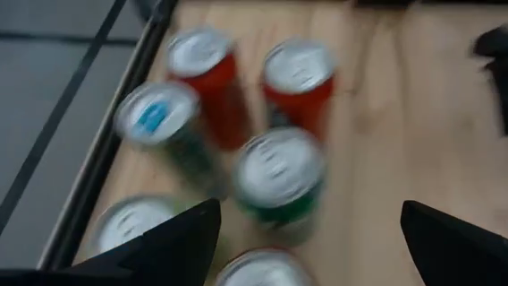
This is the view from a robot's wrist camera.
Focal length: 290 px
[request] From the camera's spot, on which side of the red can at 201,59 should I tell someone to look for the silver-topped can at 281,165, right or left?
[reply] Right.
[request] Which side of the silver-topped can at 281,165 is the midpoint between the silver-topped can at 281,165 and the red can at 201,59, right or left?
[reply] Left.
